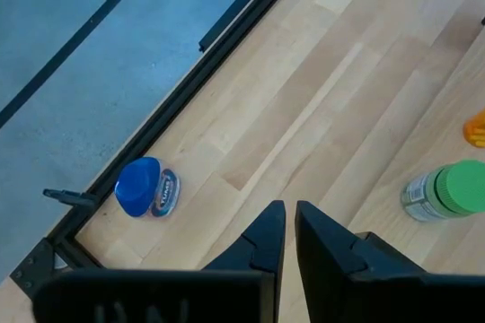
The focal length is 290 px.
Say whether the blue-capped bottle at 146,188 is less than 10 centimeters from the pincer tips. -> No
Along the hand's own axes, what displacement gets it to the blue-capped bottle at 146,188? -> Left: 0.139 meters, down: 0.078 meters and forward: 0.193 meters
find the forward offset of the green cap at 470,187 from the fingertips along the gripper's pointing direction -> ~0.122 meters
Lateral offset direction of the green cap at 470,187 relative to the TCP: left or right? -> Right
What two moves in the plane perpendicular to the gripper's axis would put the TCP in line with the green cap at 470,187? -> Right: 0.160 meters and down: 0.044 meters
